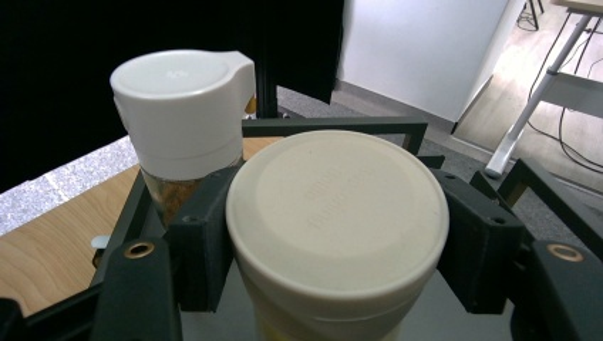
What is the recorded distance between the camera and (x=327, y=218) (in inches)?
3.04

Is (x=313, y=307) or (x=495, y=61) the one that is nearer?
(x=313, y=307)

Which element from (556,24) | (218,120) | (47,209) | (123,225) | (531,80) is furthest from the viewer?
(556,24)

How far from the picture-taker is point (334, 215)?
0.078 metres

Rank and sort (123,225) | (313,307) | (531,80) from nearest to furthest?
(313,307) → (123,225) → (531,80)

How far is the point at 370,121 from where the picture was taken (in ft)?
0.851

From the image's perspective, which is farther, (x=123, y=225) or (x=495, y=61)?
(x=495, y=61)

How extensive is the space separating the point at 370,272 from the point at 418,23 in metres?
1.902

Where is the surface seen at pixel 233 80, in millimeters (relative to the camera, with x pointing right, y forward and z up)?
(-32, 149, 44)

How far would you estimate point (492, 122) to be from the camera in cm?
199.0

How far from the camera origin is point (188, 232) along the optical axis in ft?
0.231

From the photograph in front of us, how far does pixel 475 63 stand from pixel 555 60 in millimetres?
348

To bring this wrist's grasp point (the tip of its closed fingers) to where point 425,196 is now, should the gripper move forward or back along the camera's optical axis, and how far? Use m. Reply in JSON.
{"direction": "back", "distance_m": 0.030}

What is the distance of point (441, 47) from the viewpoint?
5.507 ft

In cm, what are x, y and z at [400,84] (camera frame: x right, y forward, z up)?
(61.0, 189.7, 52.7)

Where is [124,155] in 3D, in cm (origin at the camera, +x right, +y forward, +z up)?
(-84.8, 147.9, 7.0)

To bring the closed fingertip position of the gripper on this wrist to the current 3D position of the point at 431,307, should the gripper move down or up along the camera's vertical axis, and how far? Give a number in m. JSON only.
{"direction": "down", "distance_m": 0.077}

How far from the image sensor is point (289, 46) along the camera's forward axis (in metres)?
1.312

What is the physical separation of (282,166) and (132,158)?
1586 millimetres

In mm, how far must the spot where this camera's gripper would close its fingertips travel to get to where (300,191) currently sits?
31

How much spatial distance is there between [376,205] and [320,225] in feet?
0.052

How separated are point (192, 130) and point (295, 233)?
0.088 m

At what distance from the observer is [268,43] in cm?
134.5

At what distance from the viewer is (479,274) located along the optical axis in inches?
2.89

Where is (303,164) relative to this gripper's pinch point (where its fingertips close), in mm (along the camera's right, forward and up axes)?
(-8, -22, 8)

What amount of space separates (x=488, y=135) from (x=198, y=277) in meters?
2.164

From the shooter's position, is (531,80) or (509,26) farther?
(531,80)
